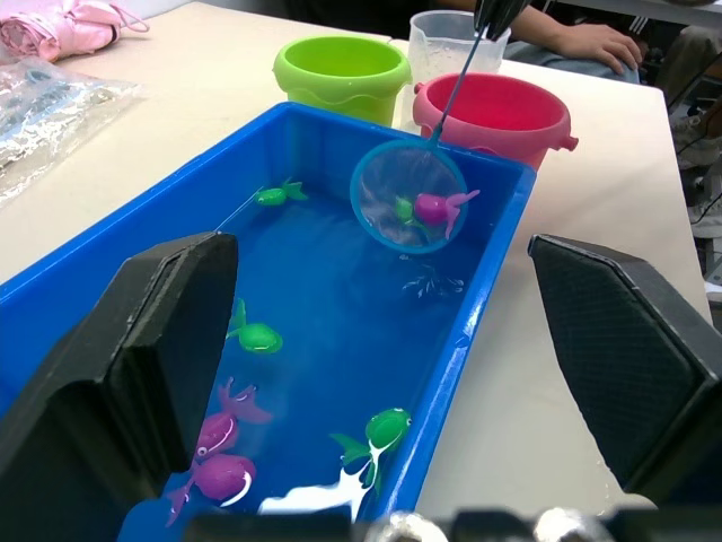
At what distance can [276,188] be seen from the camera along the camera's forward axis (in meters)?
0.355

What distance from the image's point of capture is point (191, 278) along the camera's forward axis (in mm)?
68

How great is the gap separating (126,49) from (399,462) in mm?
728

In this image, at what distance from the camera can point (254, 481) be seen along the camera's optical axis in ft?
0.628

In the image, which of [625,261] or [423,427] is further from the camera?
[423,427]

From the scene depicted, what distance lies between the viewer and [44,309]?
20.8 cm

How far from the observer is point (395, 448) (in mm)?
200

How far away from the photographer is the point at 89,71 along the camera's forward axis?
0.582 metres

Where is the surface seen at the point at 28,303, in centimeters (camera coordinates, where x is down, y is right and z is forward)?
(1.8, -14.9, 20.1)

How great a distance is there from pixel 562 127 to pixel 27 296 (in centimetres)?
33.5

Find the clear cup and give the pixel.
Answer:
(446,46)

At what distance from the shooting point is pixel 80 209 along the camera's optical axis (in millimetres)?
355

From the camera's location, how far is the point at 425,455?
0.155m

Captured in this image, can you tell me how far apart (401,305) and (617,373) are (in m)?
0.208

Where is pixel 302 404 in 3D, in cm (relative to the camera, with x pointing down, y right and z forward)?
(7.0, -2.6, 22.0)

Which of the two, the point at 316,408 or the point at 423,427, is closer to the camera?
the point at 423,427

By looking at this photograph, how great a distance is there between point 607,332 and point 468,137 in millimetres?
251

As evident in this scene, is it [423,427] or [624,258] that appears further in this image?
[423,427]
